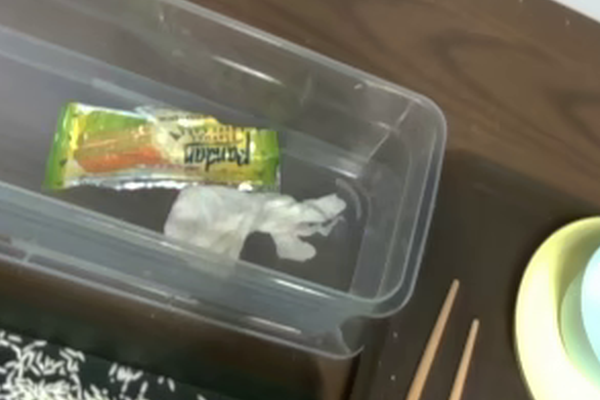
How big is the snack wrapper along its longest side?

I'd guess 131 mm.

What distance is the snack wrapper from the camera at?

The depth is 410 mm.

